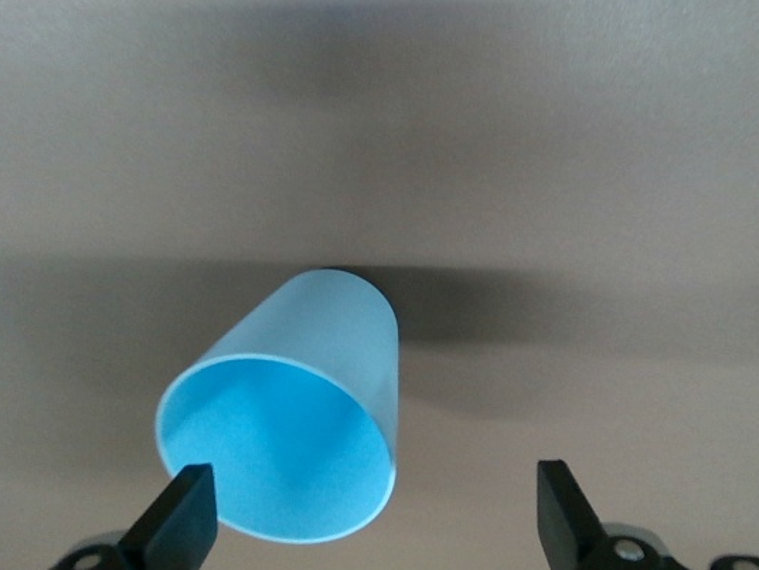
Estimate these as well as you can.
From the end effector fingertips to the cup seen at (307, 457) it is 5 centimeters.
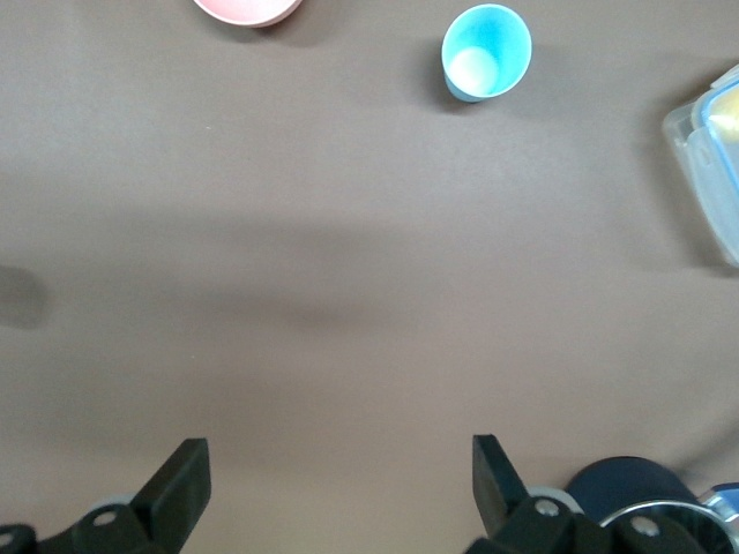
From the end effector fingertips to the cup seen at (486, 46) it is 43 centimeters.
